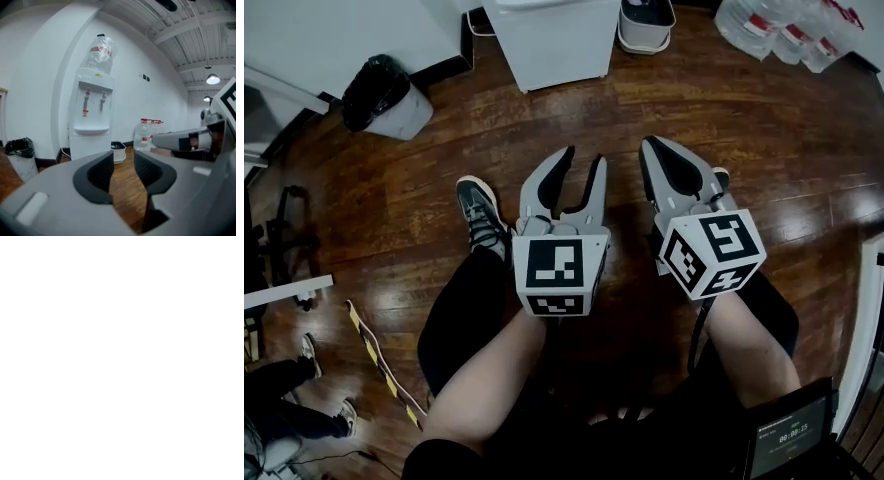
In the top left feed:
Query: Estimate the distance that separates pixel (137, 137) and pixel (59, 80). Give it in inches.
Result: 47.8 inches
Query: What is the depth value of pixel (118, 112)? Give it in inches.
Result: 39.0 inches
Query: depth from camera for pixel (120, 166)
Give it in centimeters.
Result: 63.3 centimeters
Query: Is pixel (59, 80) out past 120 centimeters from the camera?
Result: No
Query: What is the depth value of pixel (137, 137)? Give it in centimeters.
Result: 102.3 centimeters
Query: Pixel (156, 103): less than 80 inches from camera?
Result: Yes
